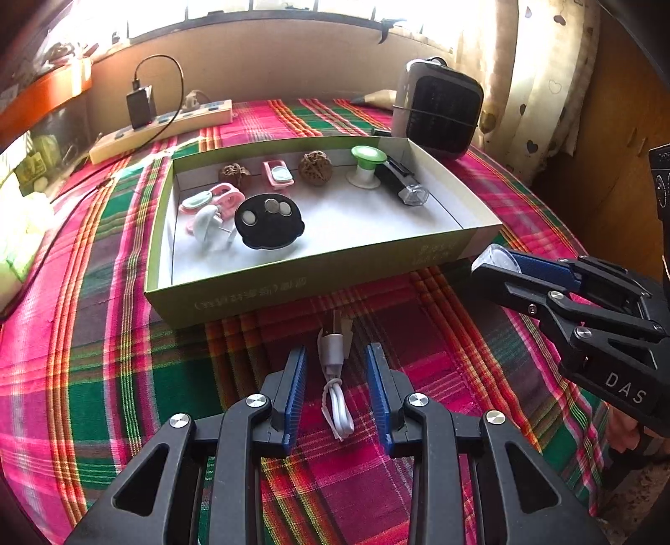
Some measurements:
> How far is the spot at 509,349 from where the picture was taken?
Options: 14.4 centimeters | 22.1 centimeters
14.4 centimeters
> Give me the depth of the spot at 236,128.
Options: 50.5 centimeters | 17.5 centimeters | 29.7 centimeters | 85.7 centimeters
29.7 centimeters
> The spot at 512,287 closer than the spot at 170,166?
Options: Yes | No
Yes
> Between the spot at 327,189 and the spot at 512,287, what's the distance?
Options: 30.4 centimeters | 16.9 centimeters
16.9 centimeters
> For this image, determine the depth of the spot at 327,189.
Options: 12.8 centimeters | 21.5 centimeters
21.5 centimeters
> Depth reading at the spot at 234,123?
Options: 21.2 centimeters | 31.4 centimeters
31.4 centimeters
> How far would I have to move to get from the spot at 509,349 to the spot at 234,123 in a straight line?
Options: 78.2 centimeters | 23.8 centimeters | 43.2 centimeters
43.2 centimeters
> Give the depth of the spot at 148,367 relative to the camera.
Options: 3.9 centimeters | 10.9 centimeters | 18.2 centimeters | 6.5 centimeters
10.9 centimeters
